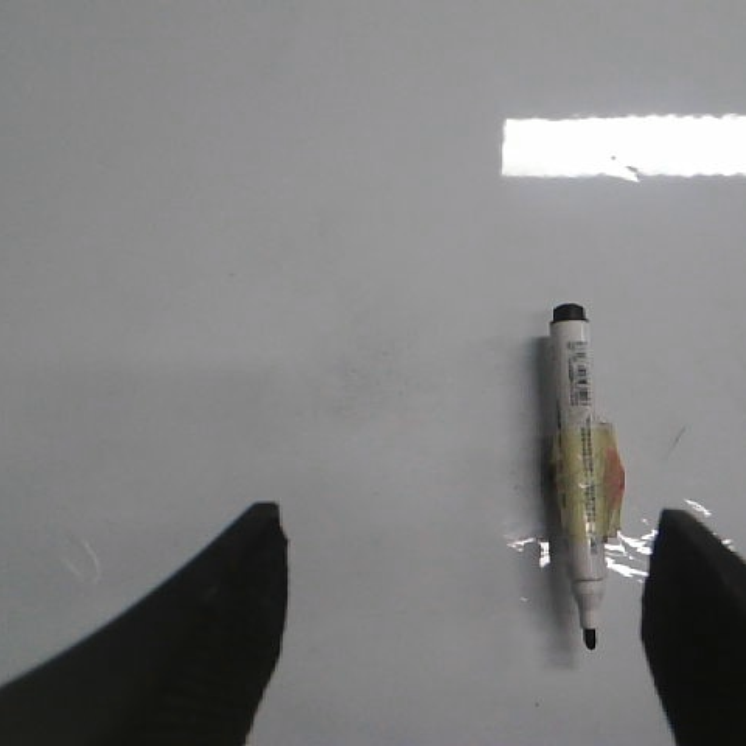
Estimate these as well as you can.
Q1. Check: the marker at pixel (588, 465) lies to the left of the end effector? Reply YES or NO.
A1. NO.

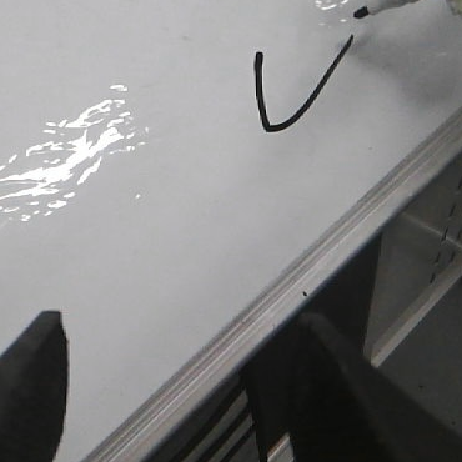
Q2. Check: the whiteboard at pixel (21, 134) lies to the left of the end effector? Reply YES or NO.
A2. YES.

